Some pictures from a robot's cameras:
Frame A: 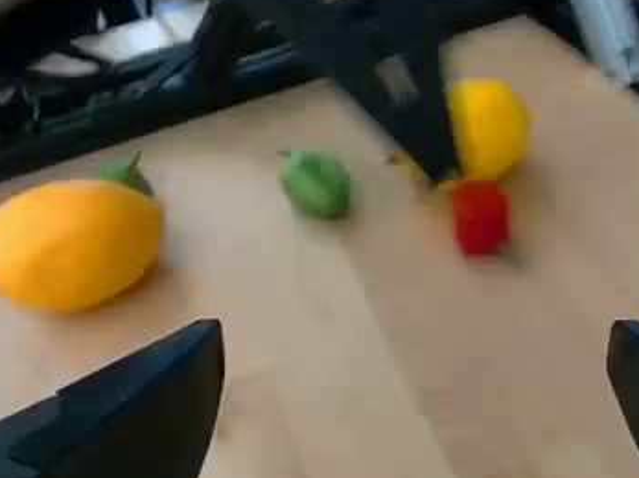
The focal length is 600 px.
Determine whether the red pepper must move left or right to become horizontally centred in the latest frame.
Left

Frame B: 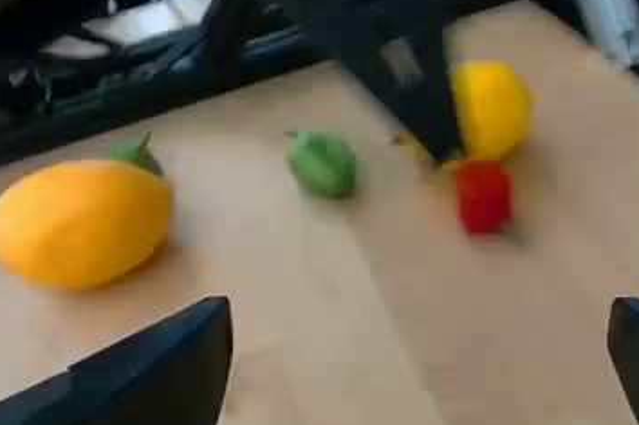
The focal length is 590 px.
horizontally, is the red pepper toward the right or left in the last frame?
Right

